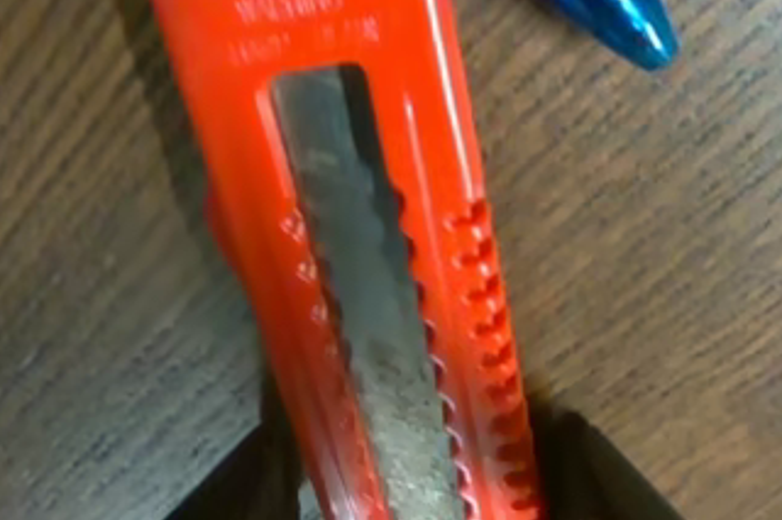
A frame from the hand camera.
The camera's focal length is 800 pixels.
Question: Need the left-right offset of the red cutter located at x=360, y=218 wrt the fingertips.
Answer: 0.006 m left

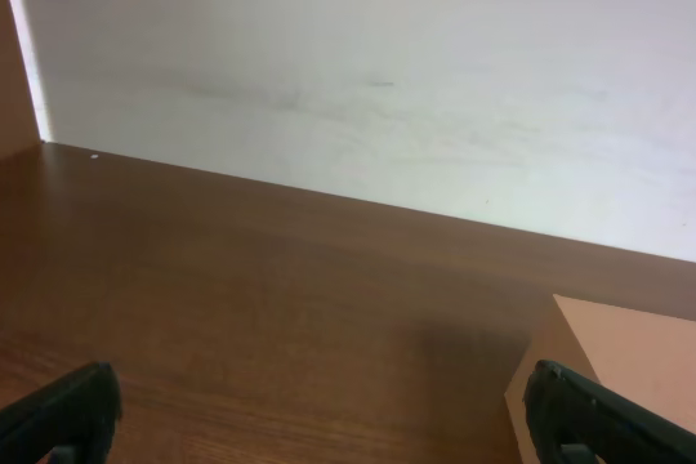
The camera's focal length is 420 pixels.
Question: Need the left-right offset of the box located at x=660, y=361 wrt the fingertips.
Answer: 0.195 m right

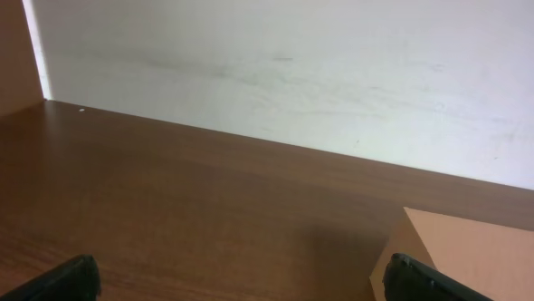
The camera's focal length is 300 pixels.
Question: Need the left-right offset of the container located at x=479, y=254 wrt the fingertips.
Answer: 0.195 m right

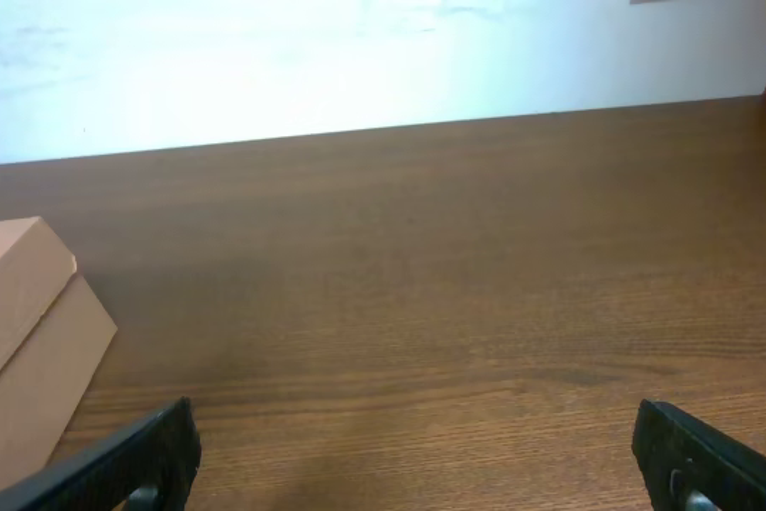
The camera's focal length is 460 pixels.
Question: Need the left-right offset of the container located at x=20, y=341 wrt the fingertips.
Answer: 0.215 m left

